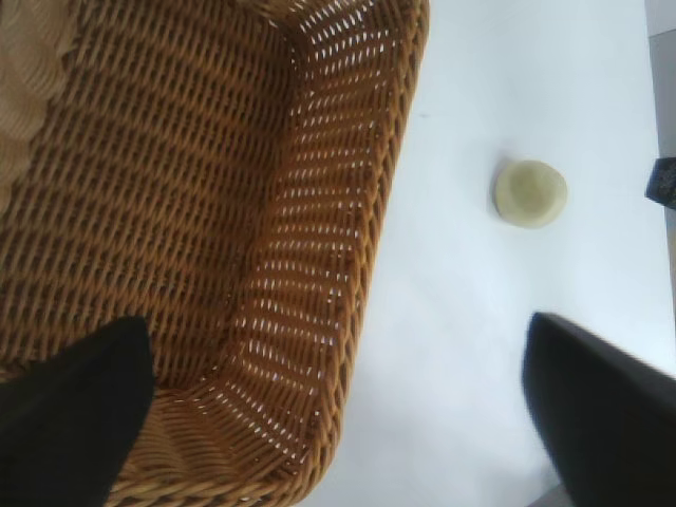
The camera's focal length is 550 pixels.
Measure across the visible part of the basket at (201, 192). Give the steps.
True span ≈ 16.9 cm
Edge pixels: (10, 197), (370, 275)
Apparent span = √((370 - 10)² + (275 - 197)²) = 368 px
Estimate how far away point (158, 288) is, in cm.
28.5
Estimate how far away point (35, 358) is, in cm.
25.2
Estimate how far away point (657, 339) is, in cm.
61.3
